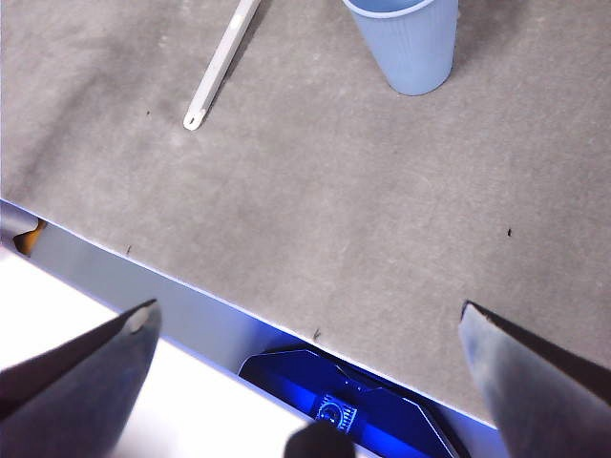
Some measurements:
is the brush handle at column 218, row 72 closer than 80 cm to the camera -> yes
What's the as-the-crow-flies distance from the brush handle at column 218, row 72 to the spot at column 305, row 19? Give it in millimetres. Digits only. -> 103
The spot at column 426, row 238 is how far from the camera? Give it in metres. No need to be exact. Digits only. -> 0.33
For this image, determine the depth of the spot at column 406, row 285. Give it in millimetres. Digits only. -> 325
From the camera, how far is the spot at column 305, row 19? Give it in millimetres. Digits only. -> 440
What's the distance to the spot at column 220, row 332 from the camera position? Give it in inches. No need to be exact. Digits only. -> 45
